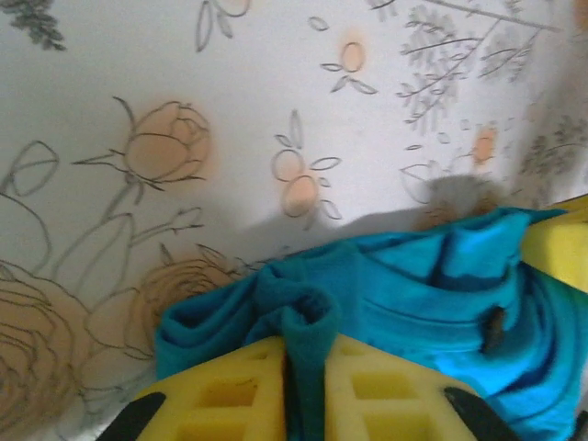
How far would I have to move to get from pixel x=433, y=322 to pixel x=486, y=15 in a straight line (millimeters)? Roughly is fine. Just about 119 mm.
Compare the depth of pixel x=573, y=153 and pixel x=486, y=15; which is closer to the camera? The nearer one is pixel x=486, y=15.
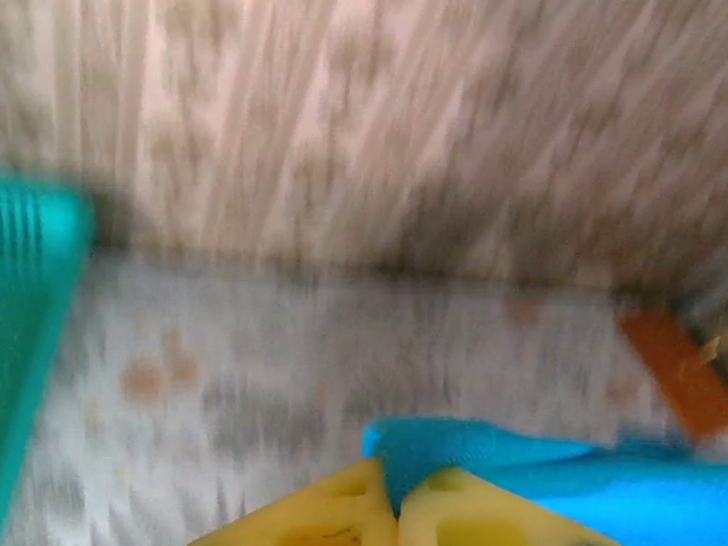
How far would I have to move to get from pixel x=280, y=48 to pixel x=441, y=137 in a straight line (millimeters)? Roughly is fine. Just about 196 mm.
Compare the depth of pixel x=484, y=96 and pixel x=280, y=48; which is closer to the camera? The nearer one is pixel x=280, y=48.
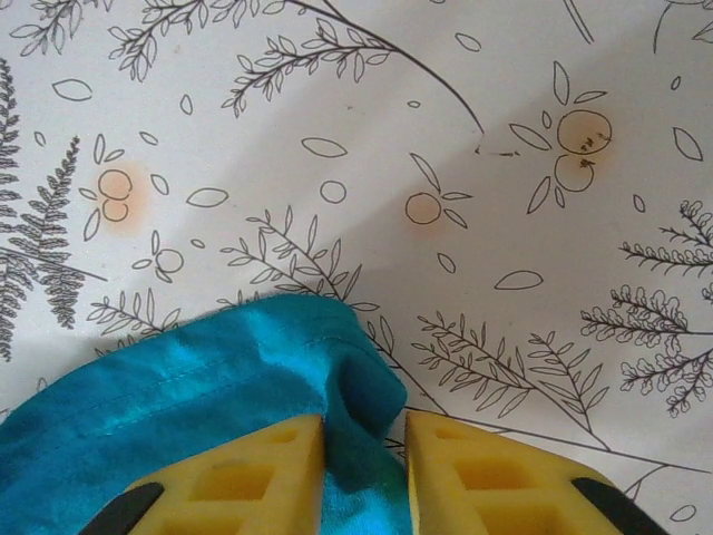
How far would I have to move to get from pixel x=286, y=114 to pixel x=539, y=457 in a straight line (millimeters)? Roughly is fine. Just about 91 mm.
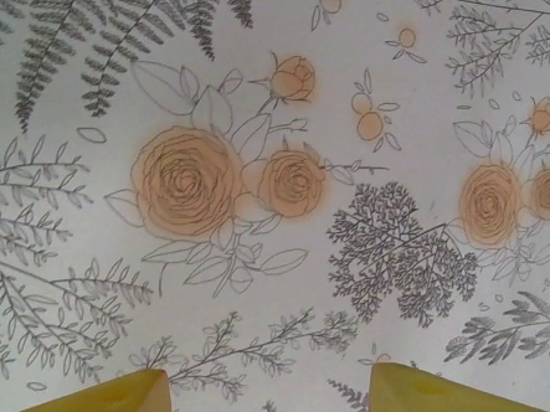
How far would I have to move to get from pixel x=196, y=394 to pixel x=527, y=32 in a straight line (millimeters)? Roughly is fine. Just about 224 mm.
